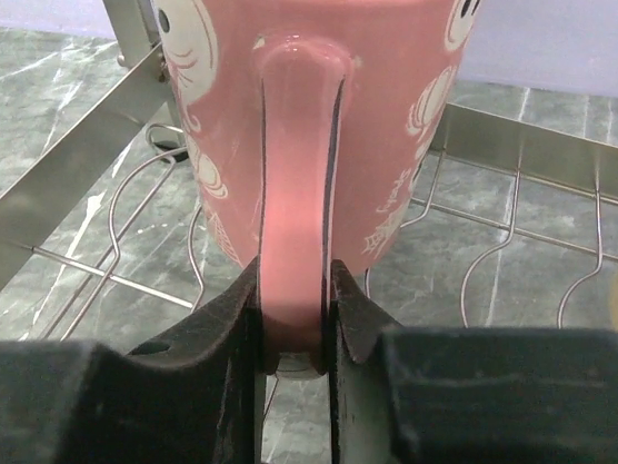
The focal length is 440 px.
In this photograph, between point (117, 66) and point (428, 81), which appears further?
point (117, 66)

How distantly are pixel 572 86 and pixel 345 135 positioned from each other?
0.309 metres

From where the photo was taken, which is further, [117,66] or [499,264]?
[117,66]

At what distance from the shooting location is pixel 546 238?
0.807 feet

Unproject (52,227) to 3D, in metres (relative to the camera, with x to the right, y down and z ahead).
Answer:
(-0.109, -0.002, 0.187)

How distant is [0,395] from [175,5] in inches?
3.37

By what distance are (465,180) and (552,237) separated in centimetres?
6.0

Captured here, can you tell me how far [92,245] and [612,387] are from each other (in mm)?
244

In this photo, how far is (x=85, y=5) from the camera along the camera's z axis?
328 mm

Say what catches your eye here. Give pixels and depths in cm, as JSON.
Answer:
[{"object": "patterned pink cup", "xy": [310, 18], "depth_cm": 8.4}]

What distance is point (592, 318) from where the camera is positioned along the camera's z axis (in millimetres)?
220

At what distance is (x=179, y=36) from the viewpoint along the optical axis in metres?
0.098

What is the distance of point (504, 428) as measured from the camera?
0.097 ft

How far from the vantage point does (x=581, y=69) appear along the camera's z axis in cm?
32.1

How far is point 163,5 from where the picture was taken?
0.095m

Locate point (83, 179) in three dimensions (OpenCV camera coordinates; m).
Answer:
(-0.101, -0.023, 0.196)

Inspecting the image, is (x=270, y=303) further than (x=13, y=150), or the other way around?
(x=13, y=150)

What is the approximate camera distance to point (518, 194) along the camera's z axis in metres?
0.267
